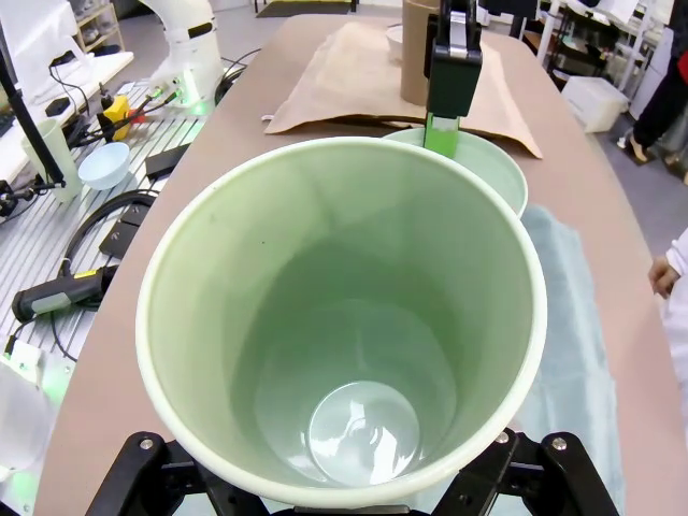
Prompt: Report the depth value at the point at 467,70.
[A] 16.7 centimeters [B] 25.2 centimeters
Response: A

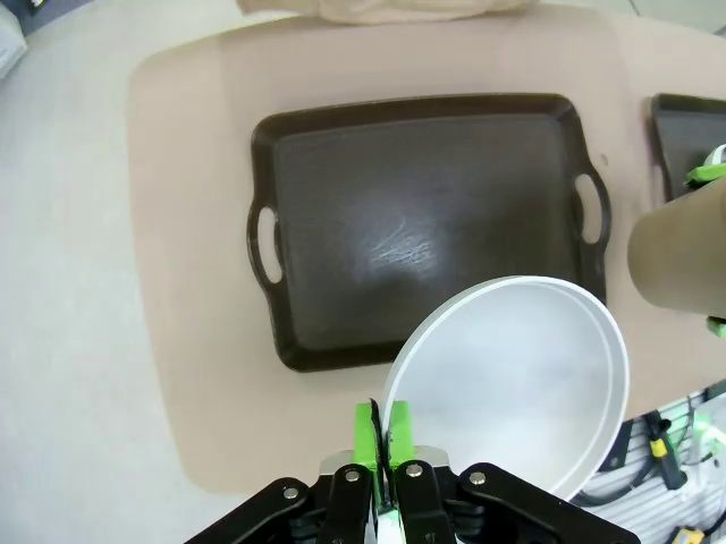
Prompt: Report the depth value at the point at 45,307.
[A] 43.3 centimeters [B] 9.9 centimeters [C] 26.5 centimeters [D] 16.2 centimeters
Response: A

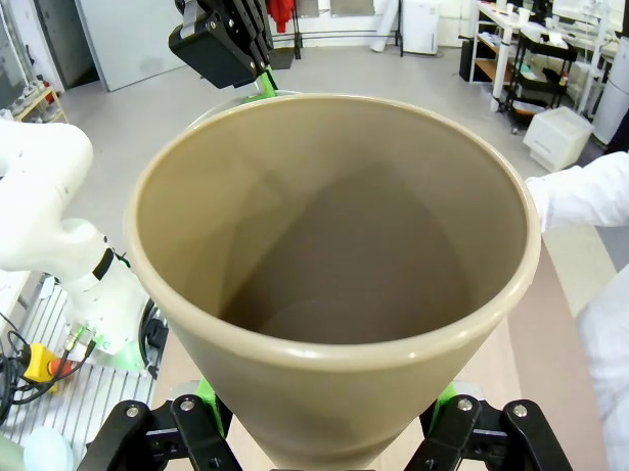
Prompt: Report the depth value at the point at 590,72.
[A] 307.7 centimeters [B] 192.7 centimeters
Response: B

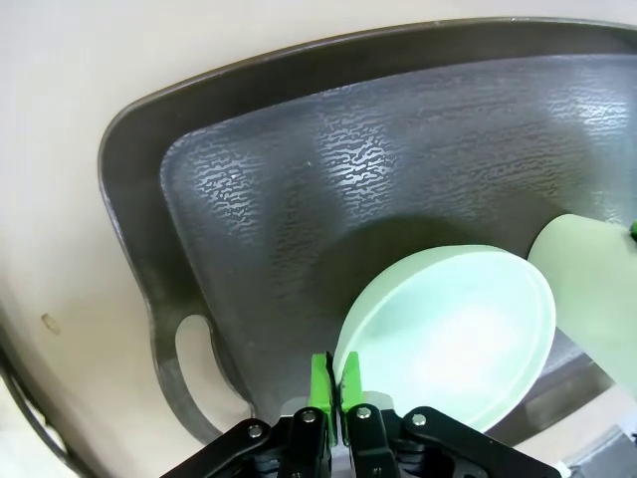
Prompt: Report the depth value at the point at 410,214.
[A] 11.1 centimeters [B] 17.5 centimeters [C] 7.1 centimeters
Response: B

